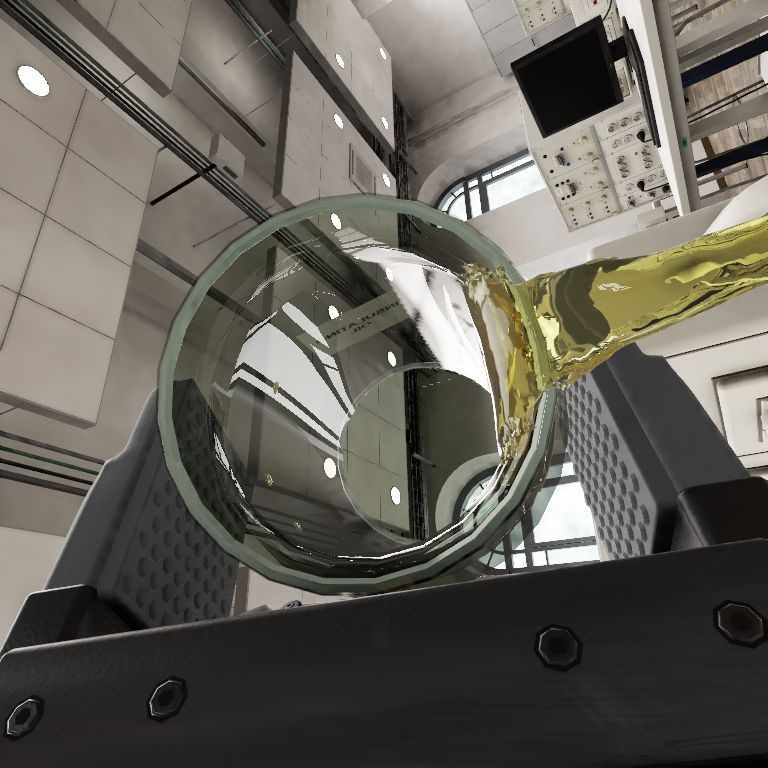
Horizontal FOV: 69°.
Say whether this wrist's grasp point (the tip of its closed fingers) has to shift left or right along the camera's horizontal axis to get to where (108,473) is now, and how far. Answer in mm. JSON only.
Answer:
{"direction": "left", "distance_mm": 52}

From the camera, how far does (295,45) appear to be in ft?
28.133

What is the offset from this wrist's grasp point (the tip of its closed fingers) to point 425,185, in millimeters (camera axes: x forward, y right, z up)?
(10153, 763, 3655)

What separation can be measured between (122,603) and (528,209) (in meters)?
9.347

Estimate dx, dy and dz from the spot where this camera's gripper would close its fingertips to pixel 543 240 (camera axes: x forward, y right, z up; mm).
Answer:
(8220, 2381, 2147)

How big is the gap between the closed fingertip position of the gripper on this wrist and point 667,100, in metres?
1.778

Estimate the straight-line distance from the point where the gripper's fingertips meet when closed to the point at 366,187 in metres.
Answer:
7.871

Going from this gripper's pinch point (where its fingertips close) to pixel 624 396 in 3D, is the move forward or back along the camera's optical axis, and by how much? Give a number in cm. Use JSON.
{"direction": "back", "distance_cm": 4.1}

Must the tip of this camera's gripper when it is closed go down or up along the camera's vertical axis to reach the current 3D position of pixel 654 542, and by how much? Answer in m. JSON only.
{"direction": "down", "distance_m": 0.018}

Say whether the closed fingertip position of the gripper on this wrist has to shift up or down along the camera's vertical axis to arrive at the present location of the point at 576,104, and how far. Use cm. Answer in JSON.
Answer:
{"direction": "up", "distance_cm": 105.1}

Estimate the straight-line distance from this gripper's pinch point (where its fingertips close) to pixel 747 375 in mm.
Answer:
218

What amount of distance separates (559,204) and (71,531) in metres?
3.331

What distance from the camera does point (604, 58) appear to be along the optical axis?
75.88 inches

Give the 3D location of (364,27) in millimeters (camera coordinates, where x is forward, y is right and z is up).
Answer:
(9147, -319, 5830)

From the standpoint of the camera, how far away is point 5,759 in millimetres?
62

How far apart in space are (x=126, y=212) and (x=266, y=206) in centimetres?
345.5

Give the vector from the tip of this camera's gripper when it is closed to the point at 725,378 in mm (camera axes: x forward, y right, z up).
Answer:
(138, 164, 7)

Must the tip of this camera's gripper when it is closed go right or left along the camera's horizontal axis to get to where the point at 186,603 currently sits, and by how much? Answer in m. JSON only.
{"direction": "left", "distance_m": 0.037}

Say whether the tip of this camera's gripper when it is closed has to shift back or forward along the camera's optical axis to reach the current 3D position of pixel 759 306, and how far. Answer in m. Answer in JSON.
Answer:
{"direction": "forward", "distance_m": 0.103}

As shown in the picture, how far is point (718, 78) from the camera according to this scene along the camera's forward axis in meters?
5.751
